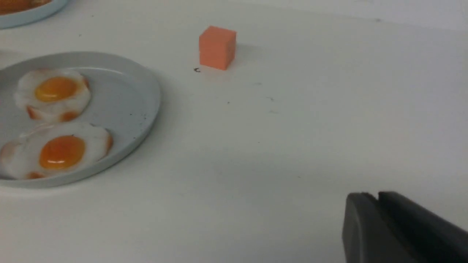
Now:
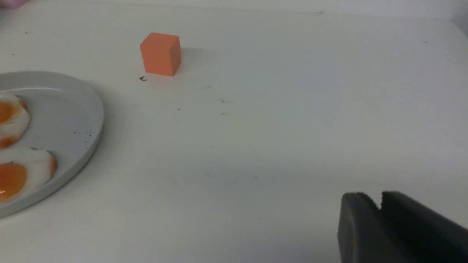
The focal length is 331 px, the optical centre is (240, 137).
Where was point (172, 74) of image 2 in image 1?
[225, 68]
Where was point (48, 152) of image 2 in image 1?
[106, 129]
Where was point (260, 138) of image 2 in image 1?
[308, 141]
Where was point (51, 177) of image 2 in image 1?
[106, 153]
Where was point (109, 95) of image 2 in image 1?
[164, 82]
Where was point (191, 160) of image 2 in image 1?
[237, 153]
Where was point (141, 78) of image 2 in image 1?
[195, 69]
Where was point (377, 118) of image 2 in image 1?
[433, 134]
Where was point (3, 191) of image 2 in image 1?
[63, 161]
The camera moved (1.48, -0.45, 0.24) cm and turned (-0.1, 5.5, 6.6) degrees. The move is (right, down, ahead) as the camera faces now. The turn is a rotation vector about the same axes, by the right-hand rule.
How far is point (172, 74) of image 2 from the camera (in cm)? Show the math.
Same point in image 1: (225, 68)
Lens distortion: small
Corrected for the turn = (225, 68) rotated by (0.1, -5.5, -6.6) degrees = (185, 71)
Parallax in x = 185 - 172 = 13 px
Pixels from centre = 185 - 240 = -55 px
Depth = (focal length * move right - pixels from centre * move ahead) / parallax = (331 * 1.48 - (-55) * 0.24) / 13 = (489.88 - (-13.2)) / 13 = 503.08 / 13 = 38.7 cm
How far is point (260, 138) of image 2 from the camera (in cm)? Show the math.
Same point in image 1: (308, 141)
Lens distortion: small
Corrected for the turn = (308, 141) rotated by (0.1, -5.5, -6.6) degrees = (275, 134)
Parallax in x = 275 - 260 = 15 px
Pixels from centre = 275 - 240 = 35 px
Depth = (focal length * move right - pixels from centre * move ahead) / parallax = (331 * 1.48 - 35 * 0.24) / 15 = (489.88 - 8.4) / 15 = 481.48 / 15 = 32.1 cm
